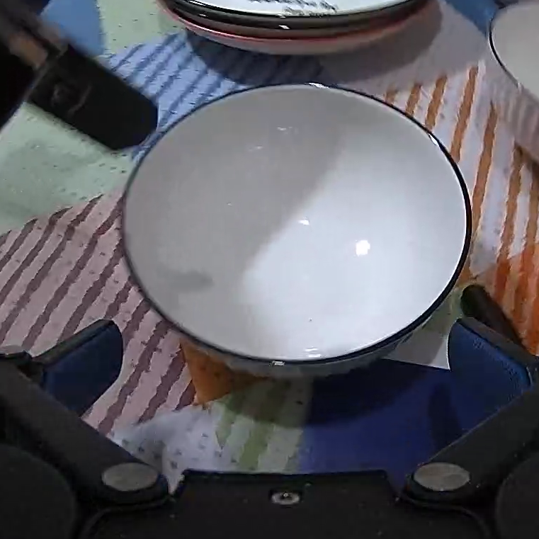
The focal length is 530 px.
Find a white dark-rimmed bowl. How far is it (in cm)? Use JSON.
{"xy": [296, 225], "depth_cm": 23.1}
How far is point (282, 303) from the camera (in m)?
0.21
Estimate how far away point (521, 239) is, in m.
0.23
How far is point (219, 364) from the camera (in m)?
0.20
